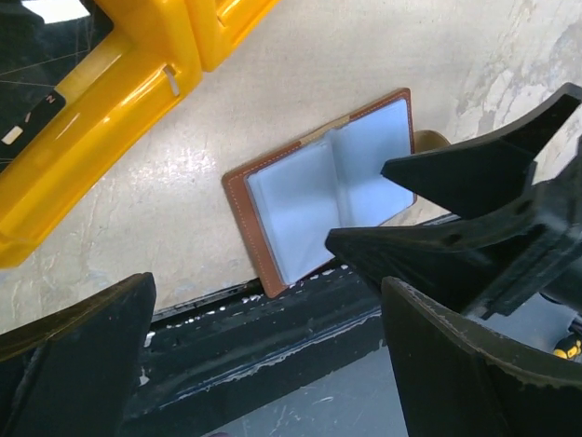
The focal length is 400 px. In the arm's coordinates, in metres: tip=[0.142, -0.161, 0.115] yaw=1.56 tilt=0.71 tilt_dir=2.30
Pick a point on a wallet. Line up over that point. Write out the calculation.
Wallet: at (312, 189)
Spot straight below the gripper: (172, 197)
Gap right in the image: about 0.095 m
Gap up in the image: about -0.008 m
Image right, in the arm's axes = (cos(yaw), sin(yaw)) = (cos(1.56), sin(1.56)) = (0.011, 1.000)
Image up, in the arm's axes = (-sin(yaw), cos(yaw)) = (-1.000, 0.011)
Move = gap right * image right + gap up * image up = 0.095 * (0.011, 1.000) + (-0.008) * (-1.000, 0.011) = (0.009, 0.095) m
Target = tip + move = (0.142, -0.161) + (0.009, 0.095) = (0.151, -0.066) m
Distance to move = sqrt(0.009^2 + 0.095^2) = 0.095 m
Lined up before the move (within 0.02 m)? 0.095 >= 0.02, so no
